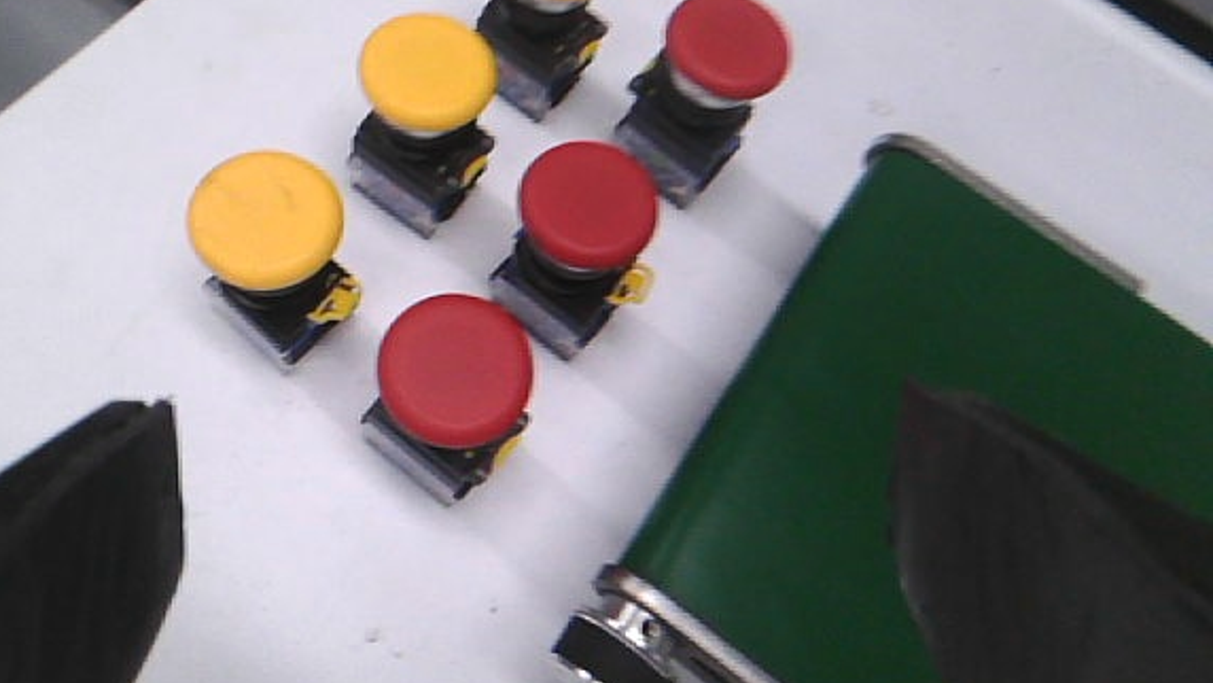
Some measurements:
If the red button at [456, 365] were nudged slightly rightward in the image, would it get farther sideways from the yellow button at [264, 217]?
Yes.

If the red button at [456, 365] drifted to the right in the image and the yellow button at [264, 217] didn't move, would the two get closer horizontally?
No.

